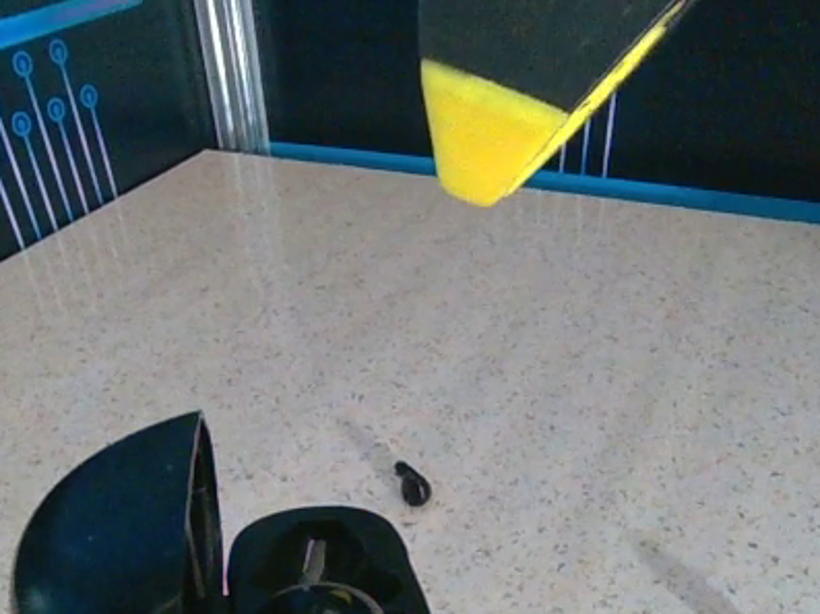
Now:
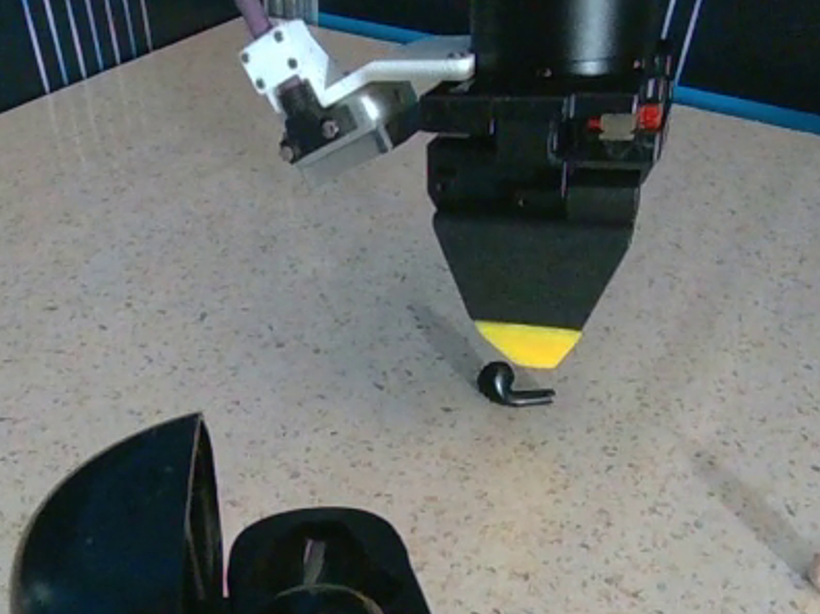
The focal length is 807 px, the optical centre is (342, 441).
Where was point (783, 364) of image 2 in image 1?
[717, 445]
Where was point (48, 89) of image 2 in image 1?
[23, 246]
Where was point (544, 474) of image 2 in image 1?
[500, 578]
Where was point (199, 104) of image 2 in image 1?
[163, 245]
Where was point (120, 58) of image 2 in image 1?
[88, 208]
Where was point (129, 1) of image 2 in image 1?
[92, 156]
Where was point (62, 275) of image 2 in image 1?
[45, 428]
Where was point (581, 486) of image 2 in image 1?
[535, 587]
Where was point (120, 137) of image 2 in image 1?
[92, 285]
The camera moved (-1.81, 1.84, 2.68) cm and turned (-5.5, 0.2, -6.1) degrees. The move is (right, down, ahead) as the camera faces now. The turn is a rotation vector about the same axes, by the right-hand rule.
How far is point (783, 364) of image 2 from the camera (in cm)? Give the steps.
In image 1: (717, 445)
Lens distortion: small
With the camera's turn undone = (717, 445) rotated by (5.5, -0.2, 6.1) degrees = (716, 407)
Parallax in x = 716 - 783 = -67 px
Pixels from centre = 716 - 342 = 374 px
Depth = (focal length × move right - pixels from centre × move ahead) / parallax = (807 × (-1.81) - 374 × 2.68) / (-67) = (-1460.67 - 1002.32) / (-67) = -2462.99 / (-67) = 36.8 cm
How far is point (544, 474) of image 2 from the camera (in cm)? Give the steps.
In image 1: (500, 578)
Lens distortion: small
With the camera's turn undone = (500, 578) rotated by (5.5, -0.2, 6.1) degrees = (484, 515)
Parallax in x = 484 - 544 = -60 px
Pixels from centre = 484 - 342 = 142 px
Depth = (focal length × move right - pixels from centre × move ahead) / parallax = (807 × (-1.81) - 142 × 2.68) / (-60) = (-1460.67 - 380.56) / (-60) = -1841.23 / (-60) = 30.7 cm
